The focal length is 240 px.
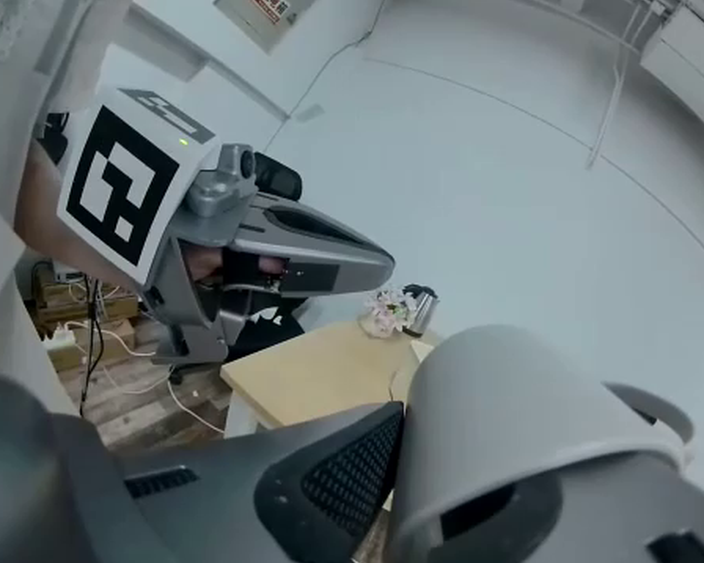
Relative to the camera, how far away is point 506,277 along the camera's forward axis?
1.041 m

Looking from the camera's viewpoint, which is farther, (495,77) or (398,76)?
(398,76)

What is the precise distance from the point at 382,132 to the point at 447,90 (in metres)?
0.476

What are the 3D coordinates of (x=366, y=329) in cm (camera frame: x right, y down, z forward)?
(5.4, 18.4, 90.7)

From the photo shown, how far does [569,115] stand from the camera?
0.828m

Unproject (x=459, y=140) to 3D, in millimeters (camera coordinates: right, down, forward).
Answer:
(561, -795, 1122)

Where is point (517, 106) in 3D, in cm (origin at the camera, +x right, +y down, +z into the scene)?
(87.5, -102.3, 96.1)

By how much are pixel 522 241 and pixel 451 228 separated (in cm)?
37.9

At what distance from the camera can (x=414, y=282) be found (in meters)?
1.257

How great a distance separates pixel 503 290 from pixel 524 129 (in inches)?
35.95

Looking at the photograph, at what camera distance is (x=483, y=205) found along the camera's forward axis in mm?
1083

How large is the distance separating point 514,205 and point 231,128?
5.644 ft

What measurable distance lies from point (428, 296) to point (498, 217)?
1.858ft

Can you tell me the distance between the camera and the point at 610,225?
2.540ft

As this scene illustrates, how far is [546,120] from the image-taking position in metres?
0.896

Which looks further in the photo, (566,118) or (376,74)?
(376,74)

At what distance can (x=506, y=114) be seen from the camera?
3.262ft

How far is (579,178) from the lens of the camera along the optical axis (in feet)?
2.762

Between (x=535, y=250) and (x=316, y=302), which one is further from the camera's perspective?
(x=316, y=302)

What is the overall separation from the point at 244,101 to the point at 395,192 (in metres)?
1.112

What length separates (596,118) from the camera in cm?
75.0
